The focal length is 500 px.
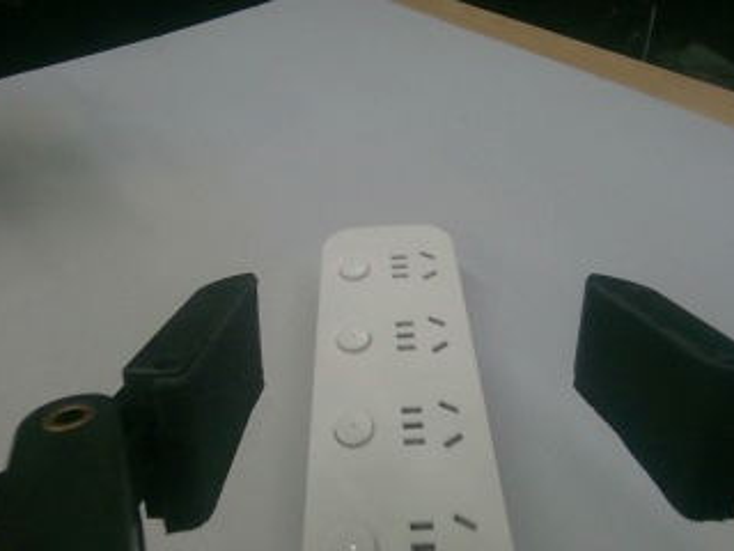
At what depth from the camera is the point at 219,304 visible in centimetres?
8.7

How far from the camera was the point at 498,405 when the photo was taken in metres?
0.225

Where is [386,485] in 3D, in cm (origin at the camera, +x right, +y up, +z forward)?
(0.7, -7.2, 17.0)

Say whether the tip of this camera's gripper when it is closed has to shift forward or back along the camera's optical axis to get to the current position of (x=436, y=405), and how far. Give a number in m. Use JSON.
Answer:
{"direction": "forward", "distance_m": 0.078}

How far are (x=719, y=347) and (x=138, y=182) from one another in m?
0.371

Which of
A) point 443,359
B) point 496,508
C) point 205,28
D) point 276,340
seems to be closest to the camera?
point 496,508

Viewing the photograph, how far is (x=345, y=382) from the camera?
0.656ft

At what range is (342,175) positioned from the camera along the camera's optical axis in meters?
0.356

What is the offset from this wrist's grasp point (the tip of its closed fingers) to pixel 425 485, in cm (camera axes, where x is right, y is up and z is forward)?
(1.2, -6.5, 5.7)

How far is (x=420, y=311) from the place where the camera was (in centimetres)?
22.3

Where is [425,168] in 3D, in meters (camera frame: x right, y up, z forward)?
(0.042, 0.076, 0.357)

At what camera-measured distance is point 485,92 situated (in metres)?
0.435

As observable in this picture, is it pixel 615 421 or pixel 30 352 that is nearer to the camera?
pixel 615 421

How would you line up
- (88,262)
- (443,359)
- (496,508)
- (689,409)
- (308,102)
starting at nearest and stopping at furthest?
(689,409) → (496,508) → (443,359) → (88,262) → (308,102)

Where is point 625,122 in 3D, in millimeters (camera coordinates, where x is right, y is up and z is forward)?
(203, 120, 390)

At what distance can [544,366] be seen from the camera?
0.238m

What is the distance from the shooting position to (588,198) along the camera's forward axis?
12.81 inches

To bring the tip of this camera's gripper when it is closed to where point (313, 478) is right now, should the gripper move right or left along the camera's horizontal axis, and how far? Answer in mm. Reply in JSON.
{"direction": "left", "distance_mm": 27}

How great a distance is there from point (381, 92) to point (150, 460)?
1.385 feet

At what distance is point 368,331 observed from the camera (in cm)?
21.5

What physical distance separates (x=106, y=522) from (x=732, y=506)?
8.1cm

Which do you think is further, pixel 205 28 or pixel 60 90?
pixel 205 28

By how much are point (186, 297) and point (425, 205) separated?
159 millimetres

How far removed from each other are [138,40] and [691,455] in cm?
69.4

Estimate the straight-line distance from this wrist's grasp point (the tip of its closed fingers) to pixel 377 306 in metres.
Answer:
0.115

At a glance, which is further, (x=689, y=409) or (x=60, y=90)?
(x=60, y=90)

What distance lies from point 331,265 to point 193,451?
182mm
